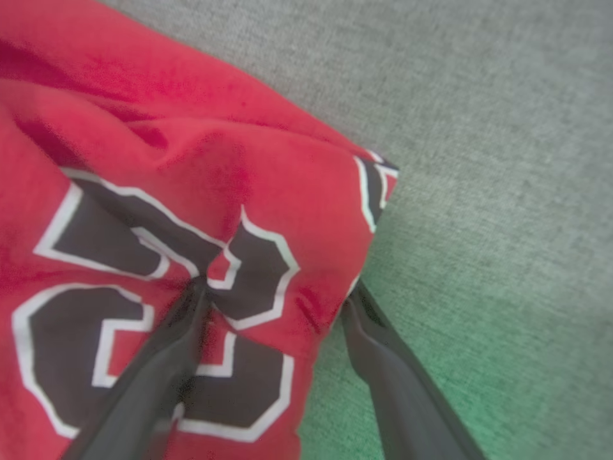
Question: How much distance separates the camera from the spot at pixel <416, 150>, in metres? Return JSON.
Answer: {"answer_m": 0.093}

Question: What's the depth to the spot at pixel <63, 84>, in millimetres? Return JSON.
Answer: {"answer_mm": 87}

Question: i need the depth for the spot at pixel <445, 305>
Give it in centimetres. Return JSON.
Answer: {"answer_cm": 9.4}

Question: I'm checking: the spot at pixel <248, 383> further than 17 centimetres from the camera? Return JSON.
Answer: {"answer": false}

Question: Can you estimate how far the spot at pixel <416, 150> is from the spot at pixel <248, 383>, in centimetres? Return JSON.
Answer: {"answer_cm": 7.9}

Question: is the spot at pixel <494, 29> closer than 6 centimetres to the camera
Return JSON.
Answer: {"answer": false}

